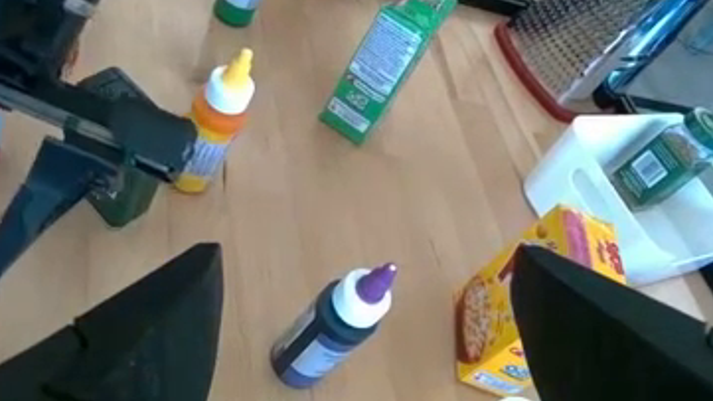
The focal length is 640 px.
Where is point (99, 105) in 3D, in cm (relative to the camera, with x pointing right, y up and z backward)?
(-10.3, 3.8, -24.9)

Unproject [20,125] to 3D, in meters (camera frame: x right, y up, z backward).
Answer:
(-0.215, 0.048, -0.396)

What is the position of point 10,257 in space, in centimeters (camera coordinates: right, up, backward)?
(-13.4, -2.2, -24.2)

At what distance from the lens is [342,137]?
1.726 feet

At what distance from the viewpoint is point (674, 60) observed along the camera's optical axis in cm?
313.3

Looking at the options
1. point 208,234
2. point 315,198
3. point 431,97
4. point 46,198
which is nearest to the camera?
point 46,198

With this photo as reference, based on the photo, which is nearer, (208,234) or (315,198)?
(208,234)

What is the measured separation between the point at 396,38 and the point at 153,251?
21.9 cm

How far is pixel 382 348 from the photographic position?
42.8cm

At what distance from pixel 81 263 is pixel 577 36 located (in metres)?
0.536

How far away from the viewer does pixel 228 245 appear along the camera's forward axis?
1.370ft

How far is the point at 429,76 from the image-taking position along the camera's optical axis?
63.5 cm

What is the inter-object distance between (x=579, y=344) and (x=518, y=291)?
21 mm

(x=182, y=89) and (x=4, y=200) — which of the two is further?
(x=182, y=89)

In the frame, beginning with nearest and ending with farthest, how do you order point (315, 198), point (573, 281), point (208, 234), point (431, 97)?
1. point (573, 281)
2. point (208, 234)
3. point (315, 198)
4. point (431, 97)

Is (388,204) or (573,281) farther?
(388,204)

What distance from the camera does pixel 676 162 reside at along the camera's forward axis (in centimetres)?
60.8

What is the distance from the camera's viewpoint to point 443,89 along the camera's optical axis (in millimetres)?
632

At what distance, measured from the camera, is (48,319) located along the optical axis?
33.8cm

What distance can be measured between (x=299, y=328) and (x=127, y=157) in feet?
0.501

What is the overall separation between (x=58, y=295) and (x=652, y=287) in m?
0.501

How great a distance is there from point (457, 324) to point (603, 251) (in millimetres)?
123

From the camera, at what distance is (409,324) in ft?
1.474
